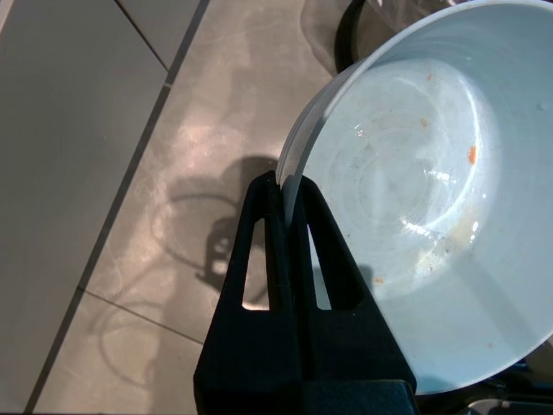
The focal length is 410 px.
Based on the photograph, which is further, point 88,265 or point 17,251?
point 88,265

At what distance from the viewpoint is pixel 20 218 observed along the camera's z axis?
323mm

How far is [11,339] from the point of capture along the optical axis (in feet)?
1.307

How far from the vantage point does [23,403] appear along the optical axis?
511 mm

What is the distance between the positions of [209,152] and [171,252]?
0.564 ft

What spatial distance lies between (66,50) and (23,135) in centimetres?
7.2

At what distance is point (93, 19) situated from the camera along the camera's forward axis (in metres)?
0.310

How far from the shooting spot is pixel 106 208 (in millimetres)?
517

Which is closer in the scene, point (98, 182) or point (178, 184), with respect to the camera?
point (98, 182)

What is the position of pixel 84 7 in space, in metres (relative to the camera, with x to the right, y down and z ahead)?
(-0.147, -0.152, 0.293)

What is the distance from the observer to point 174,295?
2.114ft

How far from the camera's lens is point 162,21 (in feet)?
1.463

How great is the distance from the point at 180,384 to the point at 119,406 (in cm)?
11.0

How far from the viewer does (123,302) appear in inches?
25.27

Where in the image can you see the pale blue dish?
[458, 183]

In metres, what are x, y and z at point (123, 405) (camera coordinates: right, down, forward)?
(-0.255, 0.328, 0.646)

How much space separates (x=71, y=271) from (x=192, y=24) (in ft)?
1.356

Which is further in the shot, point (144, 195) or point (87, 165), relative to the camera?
point (144, 195)
